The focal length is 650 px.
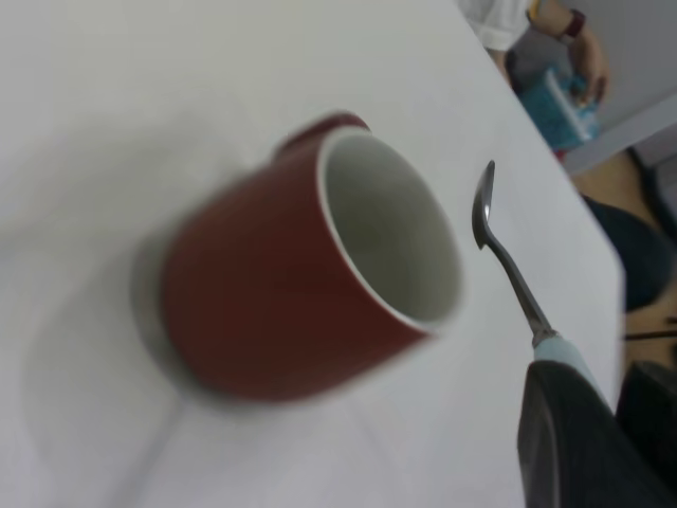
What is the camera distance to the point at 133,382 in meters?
0.22

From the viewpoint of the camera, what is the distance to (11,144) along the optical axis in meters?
0.23

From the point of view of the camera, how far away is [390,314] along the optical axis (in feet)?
0.64

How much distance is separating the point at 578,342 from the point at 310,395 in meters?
0.39

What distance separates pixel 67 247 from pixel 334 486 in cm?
14.5

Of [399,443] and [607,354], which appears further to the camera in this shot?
[607,354]

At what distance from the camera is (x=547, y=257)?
594 millimetres

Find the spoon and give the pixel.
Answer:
(513, 272)

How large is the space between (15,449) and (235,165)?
167mm

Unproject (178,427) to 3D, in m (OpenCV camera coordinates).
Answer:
(-0.059, 0.058, 0.230)

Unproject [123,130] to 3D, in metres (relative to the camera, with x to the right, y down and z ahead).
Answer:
(-0.092, -0.054, 0.270)

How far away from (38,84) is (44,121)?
0.053 feet

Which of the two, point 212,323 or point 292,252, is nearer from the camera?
point 292,252

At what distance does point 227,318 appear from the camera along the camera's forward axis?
8.36 inches

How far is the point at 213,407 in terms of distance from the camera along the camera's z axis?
244 millimetres

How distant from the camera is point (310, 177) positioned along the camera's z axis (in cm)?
19.5

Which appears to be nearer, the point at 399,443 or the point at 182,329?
the point at 182,329

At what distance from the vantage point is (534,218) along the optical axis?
2.016ft
